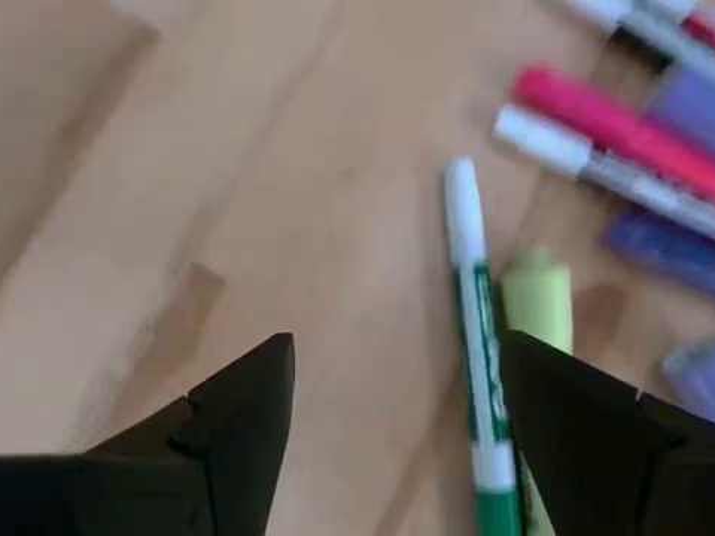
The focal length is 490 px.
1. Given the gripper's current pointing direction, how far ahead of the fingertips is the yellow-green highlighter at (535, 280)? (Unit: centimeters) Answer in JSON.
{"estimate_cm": 2.4}
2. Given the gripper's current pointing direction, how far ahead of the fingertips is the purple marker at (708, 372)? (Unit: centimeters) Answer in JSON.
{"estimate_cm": 1.2}
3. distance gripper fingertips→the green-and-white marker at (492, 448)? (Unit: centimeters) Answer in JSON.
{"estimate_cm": 4.1}
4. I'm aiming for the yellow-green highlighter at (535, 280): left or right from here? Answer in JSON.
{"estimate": "right"}
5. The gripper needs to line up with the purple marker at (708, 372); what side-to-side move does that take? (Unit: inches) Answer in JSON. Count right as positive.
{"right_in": 3.2}
